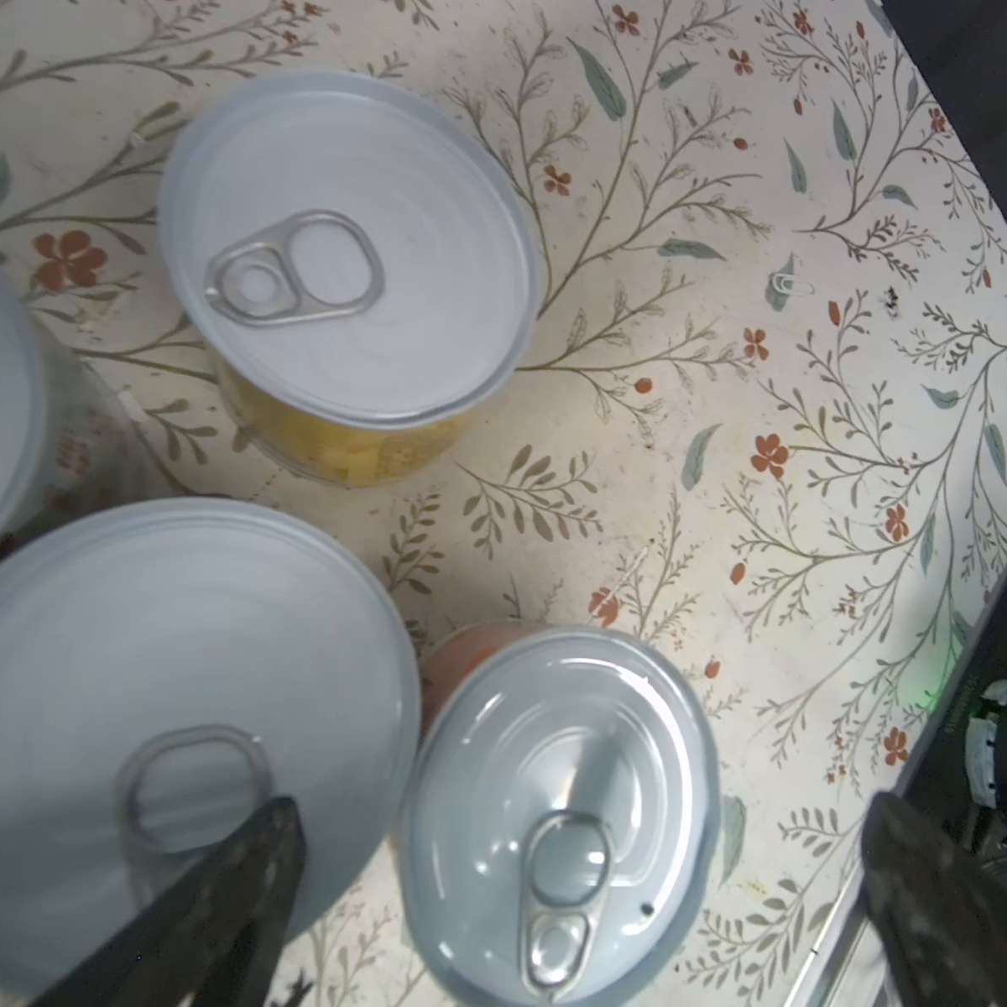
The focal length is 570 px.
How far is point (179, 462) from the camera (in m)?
0.151
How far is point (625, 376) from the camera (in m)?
0.216
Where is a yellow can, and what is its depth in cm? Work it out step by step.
Pixel: (346, 246)
Opposite edges: (204, 334), (512, 195)
Size in pixels = sqrt((512 - 204)^2 + (334 - 195)^2) = 338 px
Actual size ≈ 7.4 cm
Distance = focal length * actual size / size in pixels = 570 * 7.4 / 338 = 12.5 cm
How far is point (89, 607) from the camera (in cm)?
9.3
